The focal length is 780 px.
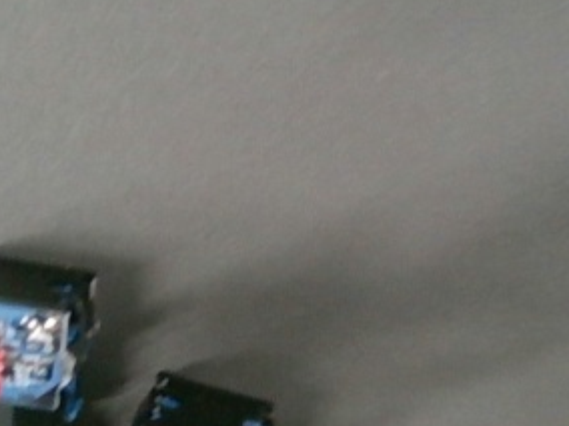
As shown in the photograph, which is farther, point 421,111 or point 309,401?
point 309,401

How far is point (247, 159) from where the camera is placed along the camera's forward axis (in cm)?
19.1

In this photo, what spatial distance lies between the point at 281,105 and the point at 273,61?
11 millimetres

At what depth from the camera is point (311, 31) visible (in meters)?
0.183

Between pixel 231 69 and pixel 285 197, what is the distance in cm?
3.4

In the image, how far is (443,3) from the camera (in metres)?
0.181

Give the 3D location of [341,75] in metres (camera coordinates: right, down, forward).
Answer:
(0.014, -0.033, 0.186)

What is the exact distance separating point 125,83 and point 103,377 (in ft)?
0.259

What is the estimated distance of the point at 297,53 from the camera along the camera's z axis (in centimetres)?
18.4

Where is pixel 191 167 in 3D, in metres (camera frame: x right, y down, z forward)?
(-0.023, -0.011, 0.191)

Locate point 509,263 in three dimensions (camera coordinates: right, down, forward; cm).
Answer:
(5.8, 1.3, 20.0)

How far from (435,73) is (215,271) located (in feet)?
0.242

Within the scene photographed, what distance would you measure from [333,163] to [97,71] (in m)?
0.061

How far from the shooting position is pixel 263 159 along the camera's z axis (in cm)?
19.1

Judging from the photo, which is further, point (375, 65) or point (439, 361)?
point (439, 361)

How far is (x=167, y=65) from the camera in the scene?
0.604 ft

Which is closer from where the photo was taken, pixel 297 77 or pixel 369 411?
pixel 297 77

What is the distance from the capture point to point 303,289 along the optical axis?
20.1 centimetres

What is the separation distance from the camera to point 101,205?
194mm

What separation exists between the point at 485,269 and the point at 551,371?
0.036m

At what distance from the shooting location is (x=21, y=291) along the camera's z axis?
0.590ft
